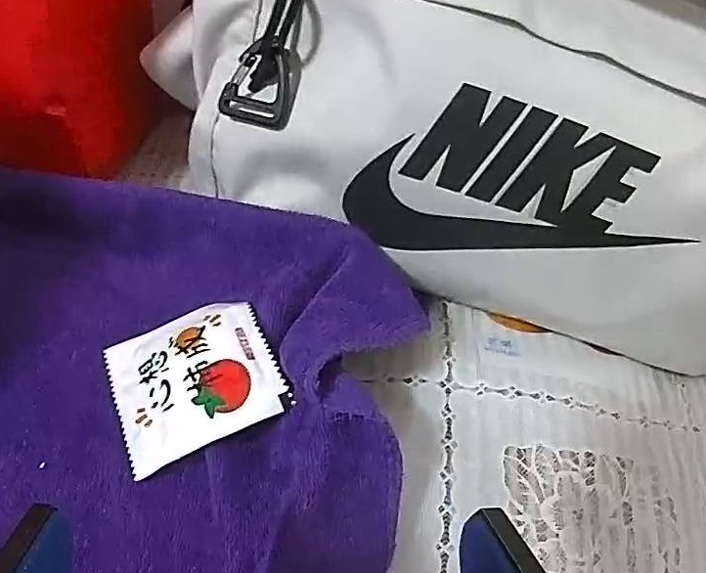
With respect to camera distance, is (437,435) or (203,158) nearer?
(437,435)

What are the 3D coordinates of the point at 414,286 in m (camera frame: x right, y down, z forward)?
(0.027, 0.000, 0.262)

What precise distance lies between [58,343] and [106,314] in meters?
0.025

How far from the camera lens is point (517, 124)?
0.213 m

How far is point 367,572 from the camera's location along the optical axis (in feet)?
0.535

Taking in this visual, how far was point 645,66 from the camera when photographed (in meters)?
0.202

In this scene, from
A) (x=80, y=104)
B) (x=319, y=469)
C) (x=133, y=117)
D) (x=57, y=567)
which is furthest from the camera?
(x=133, y=117)

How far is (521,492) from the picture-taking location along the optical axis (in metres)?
0.212

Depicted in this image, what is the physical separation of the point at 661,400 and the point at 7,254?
32.1 centimetres

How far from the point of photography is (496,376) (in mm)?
248

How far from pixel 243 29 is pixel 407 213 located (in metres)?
0.106

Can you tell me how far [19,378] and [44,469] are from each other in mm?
46

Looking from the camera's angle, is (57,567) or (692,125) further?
(692,125)

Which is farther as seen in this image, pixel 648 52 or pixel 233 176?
pixel 233 176

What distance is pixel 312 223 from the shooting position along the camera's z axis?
0.244 m

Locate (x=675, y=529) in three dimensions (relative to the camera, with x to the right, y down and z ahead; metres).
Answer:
(0.135, 0.093, 0.206)

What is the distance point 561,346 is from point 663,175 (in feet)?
0.306

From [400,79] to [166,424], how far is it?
0.152 m

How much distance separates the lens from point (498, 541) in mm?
98

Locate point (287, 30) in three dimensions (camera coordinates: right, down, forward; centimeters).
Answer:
(-2.3, -10.4, 22.7)

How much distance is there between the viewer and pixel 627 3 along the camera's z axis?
20.0 cm

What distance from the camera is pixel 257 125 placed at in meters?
0.238

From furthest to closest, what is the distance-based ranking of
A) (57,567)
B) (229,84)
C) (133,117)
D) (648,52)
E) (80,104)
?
(133,117), (80,104), (229,84), (648,52), (57,567)
